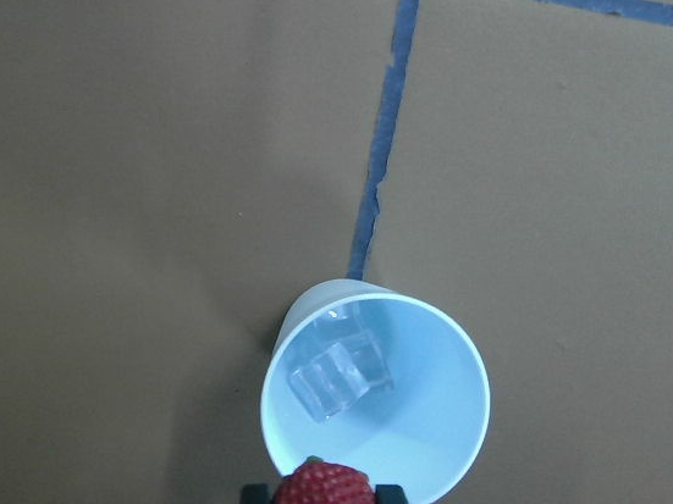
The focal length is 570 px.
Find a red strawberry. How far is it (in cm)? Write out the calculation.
Pixel: (319, 482)
Edges: (282, 480), (367, 480)
Apparent size = 367 − 282 = 85 px
Physical size ≈ 2.2 cm
Distance = focal length × physical size / apparent size = 570 × 2.2 / 85 = 14.8 cm
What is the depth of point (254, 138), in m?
0.264
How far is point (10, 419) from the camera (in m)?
0.268
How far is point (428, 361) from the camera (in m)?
0.234
